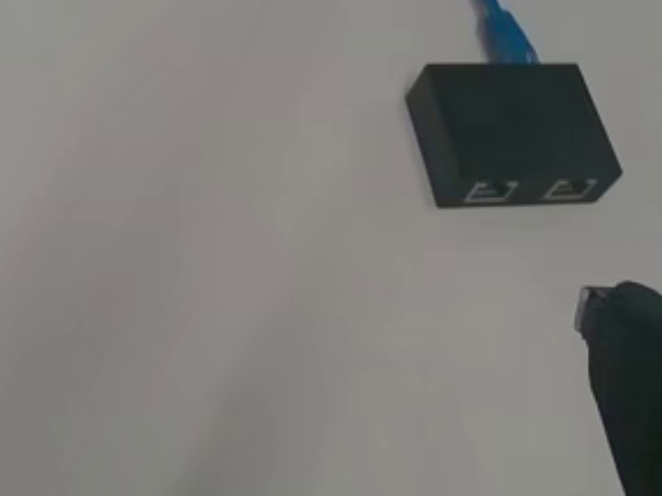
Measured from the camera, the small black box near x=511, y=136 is 26.1 centimeters away.
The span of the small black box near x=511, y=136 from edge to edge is 5.5 centimeters.
